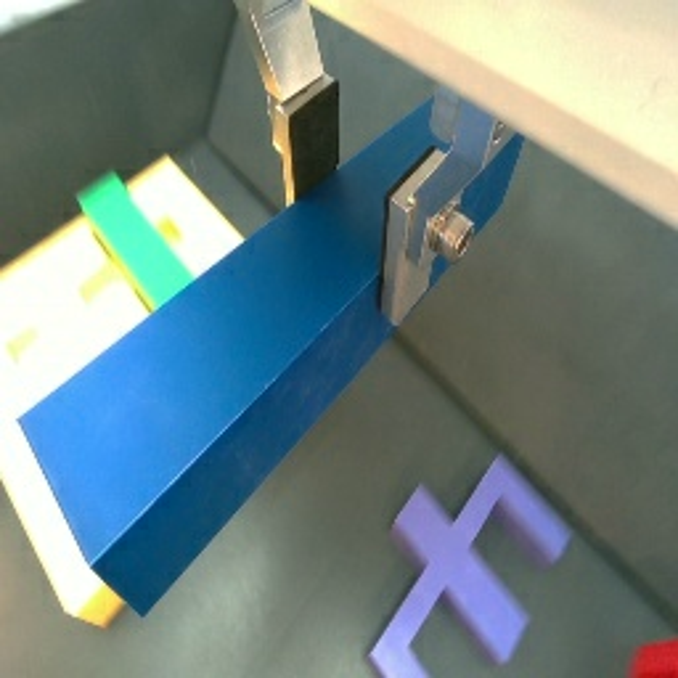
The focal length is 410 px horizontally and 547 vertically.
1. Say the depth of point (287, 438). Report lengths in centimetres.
12.6 cm.
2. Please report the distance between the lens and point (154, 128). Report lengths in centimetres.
47.6 cm.
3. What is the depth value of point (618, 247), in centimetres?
31.8 cm.
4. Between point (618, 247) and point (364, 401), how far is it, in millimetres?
226 mm.
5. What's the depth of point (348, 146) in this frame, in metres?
0.425 m.
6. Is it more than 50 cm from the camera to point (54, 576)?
No.
